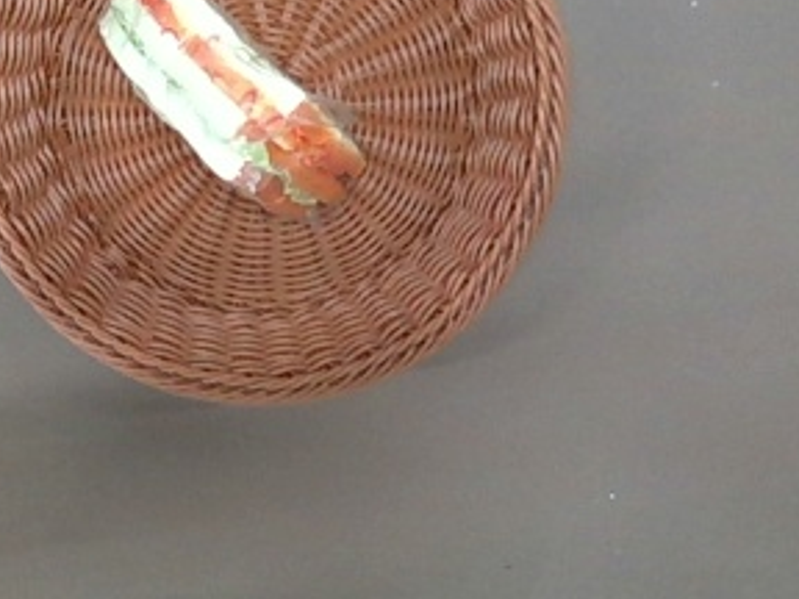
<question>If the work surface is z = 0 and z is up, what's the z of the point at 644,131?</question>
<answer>0.0 cm</answer>
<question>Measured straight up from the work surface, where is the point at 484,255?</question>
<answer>5.4 cm</answer>
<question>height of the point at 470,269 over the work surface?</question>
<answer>5.1 cm</answer>
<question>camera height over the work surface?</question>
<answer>56.9 cm</answer>
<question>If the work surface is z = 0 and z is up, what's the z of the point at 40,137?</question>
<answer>1.9 cm</answer>
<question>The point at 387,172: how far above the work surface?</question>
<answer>1.8 cm</answer>
